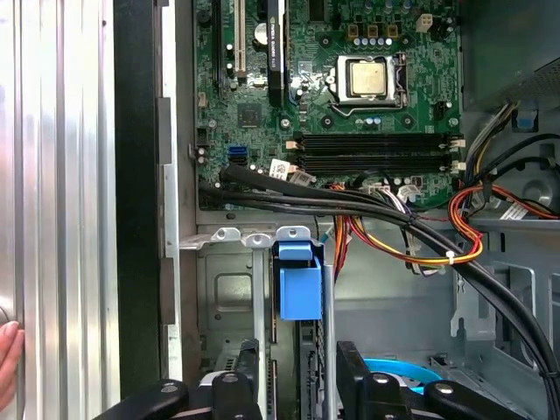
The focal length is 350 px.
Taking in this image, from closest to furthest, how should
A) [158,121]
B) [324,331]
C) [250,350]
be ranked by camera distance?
[250,350] < [158,121] < [324,331]

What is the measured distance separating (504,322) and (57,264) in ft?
1.400

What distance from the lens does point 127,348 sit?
156 millimetres

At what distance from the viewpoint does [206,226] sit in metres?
0.318

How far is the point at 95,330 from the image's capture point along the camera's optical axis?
1.078 feet

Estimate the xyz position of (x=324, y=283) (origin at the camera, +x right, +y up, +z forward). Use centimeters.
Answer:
(2.4, -3.7, 18.7)

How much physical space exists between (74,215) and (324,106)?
258 millimetres

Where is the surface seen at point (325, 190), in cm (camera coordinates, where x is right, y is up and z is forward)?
(3.3, 1.7, 24.9)

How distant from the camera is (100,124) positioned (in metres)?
0.330

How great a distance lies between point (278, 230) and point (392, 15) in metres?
0.264

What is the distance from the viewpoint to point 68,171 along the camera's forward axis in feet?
1.077

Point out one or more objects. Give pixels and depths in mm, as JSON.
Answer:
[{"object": "grey metal drive cage", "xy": [220, 293], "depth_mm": 326}, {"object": "blue plastic bracket", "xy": [299, 283], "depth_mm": 175}]

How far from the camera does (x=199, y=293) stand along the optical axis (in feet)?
1.064

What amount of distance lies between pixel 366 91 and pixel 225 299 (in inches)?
9.15

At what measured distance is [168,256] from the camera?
164mm

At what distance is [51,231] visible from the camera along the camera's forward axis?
32.7cm

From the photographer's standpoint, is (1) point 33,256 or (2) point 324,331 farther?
(1) point 33,256
